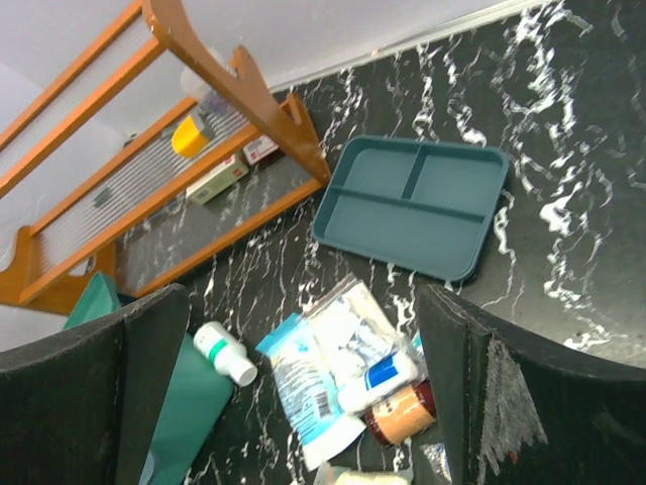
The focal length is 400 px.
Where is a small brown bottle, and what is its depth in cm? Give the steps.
Pixel: (403, 415)
Edges: (393, 394), (415, 434)
Size in the image = sqrt((415 - 393)^2 + (434 - 394)^2) = 46 px
Real size ≈ 4.1 cm
Depth = focal length * real size / size in the image = 400 * 4.1 / 46 = 35.7 cm
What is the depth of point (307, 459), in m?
0.444
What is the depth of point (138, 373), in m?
0.107
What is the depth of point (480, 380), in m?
0.093
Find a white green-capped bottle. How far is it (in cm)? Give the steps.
Pixel: (223, 353)
Edges: (214, 366), (238, 342)
Size in the image = sqrt((238 - 214)^2 + (366 - 342)^2) = 34 px
Real size ≈ 4.3 cm
Depth = focal length * real size / size in the image = 400 * 4.3 / 34 = 50.6 cm
